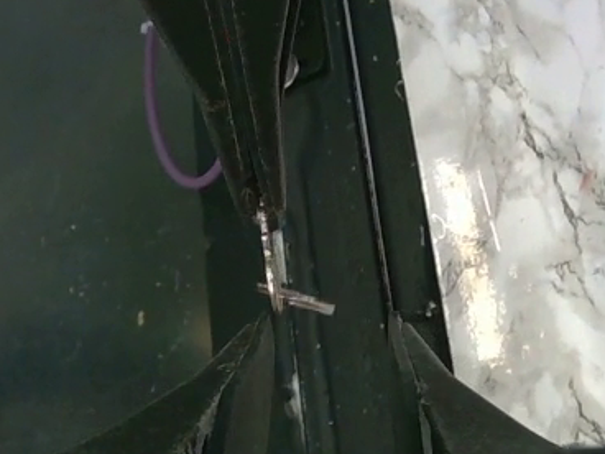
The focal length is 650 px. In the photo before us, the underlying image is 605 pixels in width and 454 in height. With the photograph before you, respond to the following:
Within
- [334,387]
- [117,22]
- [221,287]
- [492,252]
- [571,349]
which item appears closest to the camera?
[571,349]

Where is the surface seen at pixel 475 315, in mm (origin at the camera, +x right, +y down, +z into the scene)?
(96, 49, 350)

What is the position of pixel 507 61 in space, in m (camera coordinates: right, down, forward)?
(0.121, -0.097, 0.374)

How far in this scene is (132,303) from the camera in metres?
0.480

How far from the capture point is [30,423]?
20.01 inches

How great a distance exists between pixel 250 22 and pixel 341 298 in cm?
28.2

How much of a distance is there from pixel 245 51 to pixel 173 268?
34.9cm

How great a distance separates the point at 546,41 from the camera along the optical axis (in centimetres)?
36.4

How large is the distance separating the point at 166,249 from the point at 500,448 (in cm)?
41.8

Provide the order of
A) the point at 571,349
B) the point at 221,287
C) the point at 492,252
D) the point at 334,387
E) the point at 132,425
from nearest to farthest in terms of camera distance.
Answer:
the point at 132,425 → the point at 571,349 → the point at 492,252 → the point at 334,387 → the point at 221,287

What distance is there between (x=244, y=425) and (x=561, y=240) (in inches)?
10.81

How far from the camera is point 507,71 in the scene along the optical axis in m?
0.373

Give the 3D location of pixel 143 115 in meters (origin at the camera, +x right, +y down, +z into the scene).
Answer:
(-0.122, -0.086, 0.515)

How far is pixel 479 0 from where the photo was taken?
1.286 feet

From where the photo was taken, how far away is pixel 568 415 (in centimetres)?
31.5

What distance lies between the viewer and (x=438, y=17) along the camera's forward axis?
1.327 feet

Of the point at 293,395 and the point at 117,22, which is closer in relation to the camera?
the point at 293,395

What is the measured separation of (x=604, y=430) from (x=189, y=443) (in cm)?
28.7

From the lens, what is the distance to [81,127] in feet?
1.809

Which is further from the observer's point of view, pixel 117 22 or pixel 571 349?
pixel 117 22

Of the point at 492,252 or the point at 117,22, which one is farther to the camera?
the point at 117,22

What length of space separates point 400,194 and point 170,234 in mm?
176

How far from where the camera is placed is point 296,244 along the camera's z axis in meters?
0.420
